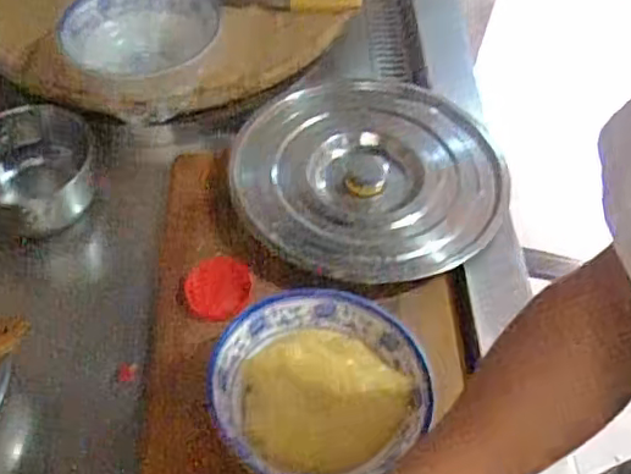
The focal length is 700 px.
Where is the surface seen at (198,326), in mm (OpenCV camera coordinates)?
(-123, 94, 719)

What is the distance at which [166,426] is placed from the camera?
0.71 m

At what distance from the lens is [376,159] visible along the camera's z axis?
872mm

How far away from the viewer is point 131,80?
2.641 feet

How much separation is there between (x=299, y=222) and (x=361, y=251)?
75 millimetres

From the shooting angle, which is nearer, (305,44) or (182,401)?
(182,401)

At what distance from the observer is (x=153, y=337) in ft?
2.34

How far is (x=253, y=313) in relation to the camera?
2.124ft

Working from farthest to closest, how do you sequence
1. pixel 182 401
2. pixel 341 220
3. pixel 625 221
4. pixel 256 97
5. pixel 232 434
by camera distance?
pixel 256 97, pixel 341 220, pixel 182 401, pixel 232 434, pixel 625 221

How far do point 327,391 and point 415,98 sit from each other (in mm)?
438

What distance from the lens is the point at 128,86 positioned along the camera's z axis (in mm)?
818

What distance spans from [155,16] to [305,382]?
58.2cm

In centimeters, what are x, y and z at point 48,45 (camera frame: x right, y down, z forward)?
(-31.8, -22.8, 81.1)

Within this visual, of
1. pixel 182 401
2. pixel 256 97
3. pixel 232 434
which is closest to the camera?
pixel 232 434

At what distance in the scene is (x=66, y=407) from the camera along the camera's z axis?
2.208 feet

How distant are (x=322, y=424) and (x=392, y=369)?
88mm

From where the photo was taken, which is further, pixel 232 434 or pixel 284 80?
pixel 284 80

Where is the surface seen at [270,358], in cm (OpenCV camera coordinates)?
(-4.1, 11.1, 63.0)

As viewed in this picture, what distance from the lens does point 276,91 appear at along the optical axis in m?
0.90

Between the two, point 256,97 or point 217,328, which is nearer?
point 217,328

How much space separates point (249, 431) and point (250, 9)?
0.62 m

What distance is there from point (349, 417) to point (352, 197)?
29.0 centimetres

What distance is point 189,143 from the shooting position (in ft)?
3.07
